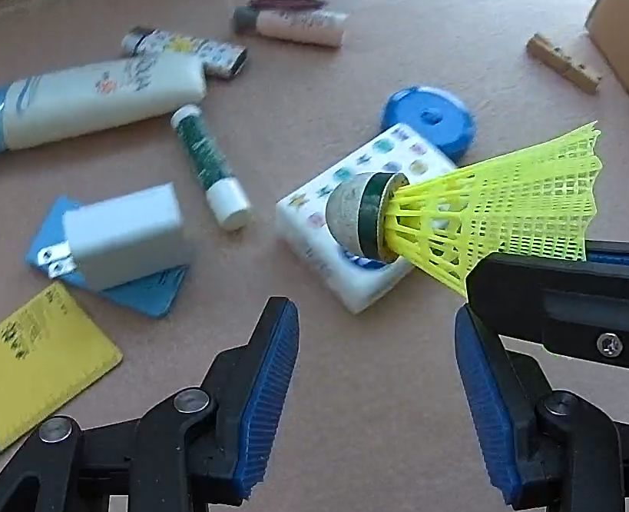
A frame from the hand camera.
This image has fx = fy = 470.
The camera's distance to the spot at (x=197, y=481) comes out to seven centimetres.
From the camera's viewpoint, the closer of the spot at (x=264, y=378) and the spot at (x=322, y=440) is the spot at (x=264, y=378).
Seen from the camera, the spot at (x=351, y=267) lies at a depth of nineteen centimetres.
